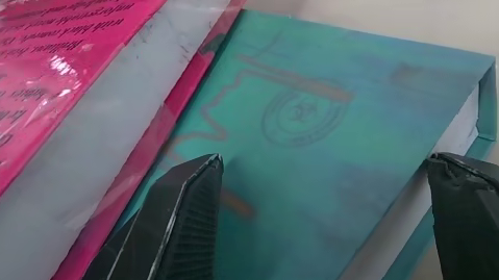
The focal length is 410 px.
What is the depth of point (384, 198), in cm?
8.8
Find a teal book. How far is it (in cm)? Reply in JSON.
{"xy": [324, 119], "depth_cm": 10.8}
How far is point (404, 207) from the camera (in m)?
0.093
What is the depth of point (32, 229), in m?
0.093
